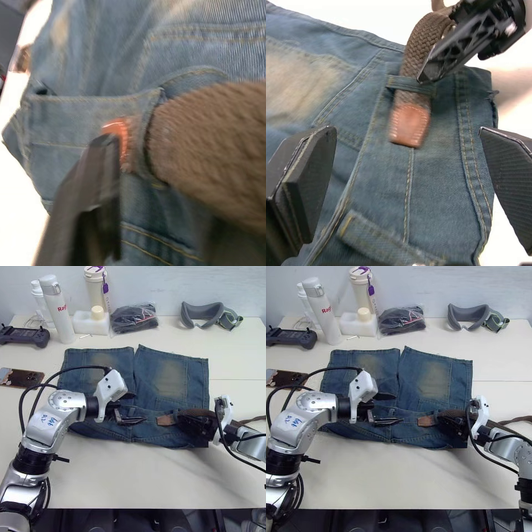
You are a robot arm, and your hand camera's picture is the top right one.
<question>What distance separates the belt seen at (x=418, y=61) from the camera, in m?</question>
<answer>0.212</answer>
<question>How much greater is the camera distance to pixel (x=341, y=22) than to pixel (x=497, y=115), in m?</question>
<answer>0.093</answer>
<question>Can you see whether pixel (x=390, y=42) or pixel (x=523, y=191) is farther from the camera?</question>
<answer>pixel (x=390, y=42)</answer>
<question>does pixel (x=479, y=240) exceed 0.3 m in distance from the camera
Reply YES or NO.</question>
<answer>NO.</answer>
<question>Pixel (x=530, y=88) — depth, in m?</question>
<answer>0.275</answer>
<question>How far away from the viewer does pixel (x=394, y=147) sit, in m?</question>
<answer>0.202</answer>
